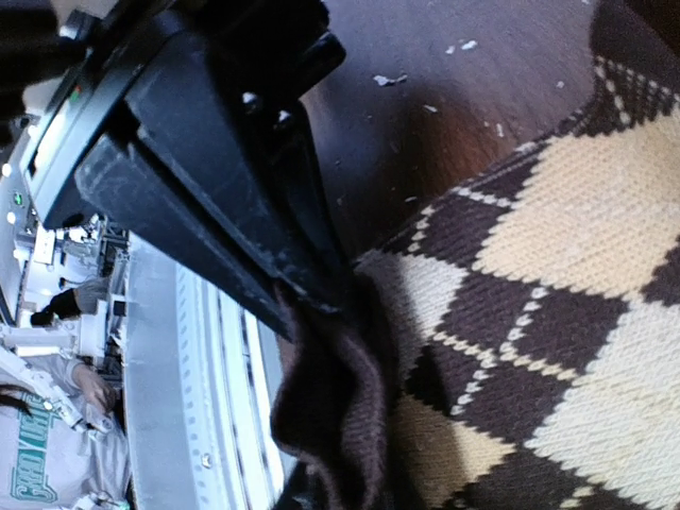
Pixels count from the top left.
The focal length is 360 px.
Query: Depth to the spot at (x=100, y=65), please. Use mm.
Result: From where the picture was taken, the spot at (x=100, y=65) is about 63mm away.
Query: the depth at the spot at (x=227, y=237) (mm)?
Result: Along the camera's viewing axis, the spot at (x=227, y=237) is 77mm out.
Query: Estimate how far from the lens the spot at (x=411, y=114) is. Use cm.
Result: Along the camera's viewing axis, the spot at (x=411, y=114) is 10.6cm out.
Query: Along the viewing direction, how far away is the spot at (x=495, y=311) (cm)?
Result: The spot at (x=495, y=311) appears at a camera distance of 6.7cm.
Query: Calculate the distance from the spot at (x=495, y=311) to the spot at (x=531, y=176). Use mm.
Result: A string stretched from the spot at (x=495, y=311) to the spot at (x=531, y=176) would measure 28mm.
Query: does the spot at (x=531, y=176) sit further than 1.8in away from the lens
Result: yep
